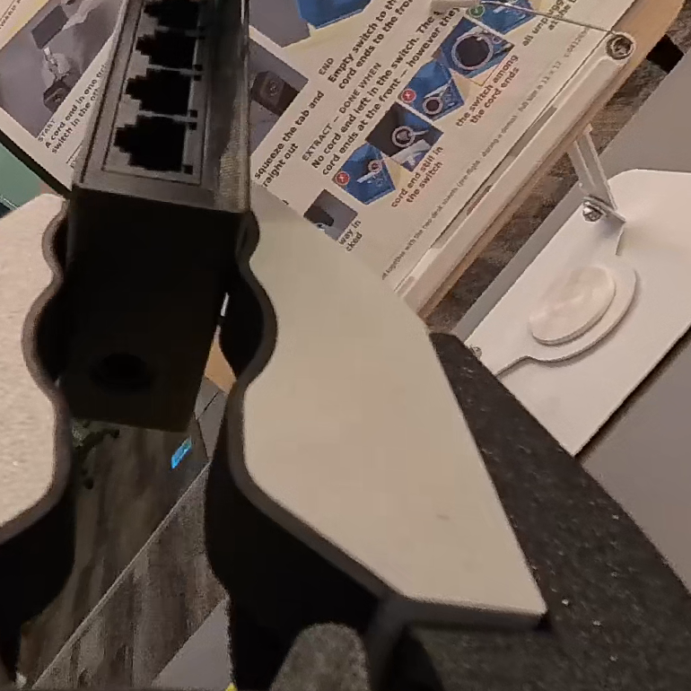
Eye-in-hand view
Input: Judge whether the spot at (324, 472) lies more than 0.14 m away from the camera.
[A] Yes
[B] No
Output: B
Input: Compute the depth of the spot at (485, 231) in camera coordinates.
[A] 0.271 m
[B] 0.414 m
Output: B
Input: How far off is the spot at (1, 373) from whoever took this picture?
[A] 0.079 m
[B] 0.019 m
[C] 0.039 m
[D] 0.009 m
Output: A
Input: Depth estimate for the spot at (544, 295), please.
[A] 2.060 m
[B] 1.076 m
[C] 3.945 m
[D] 0.562 m
Output: D
Input: Estimate the distance between the camera and the spot at (329, 48).
[A] 0.236 m
[B] 1.209 m
[C] 0.702 m
[D] 0.407 m
Output: D
Input: From the camera, how far is the spot at (60, 534)?
[A] 0.149 m
[B] 0.104 m
[C] 0.072 m
[D] 0.214 m
Output: C
Input: In this picture, how far from the camera is the spot at (7, 394)?
[A] 0.036 m
[B] 0.077 m
Output: B
Input: If you measured straight from the spot at (60, 534) to the spot at (7, 394) with a ruler, what would you get?
Output: 0.017 m
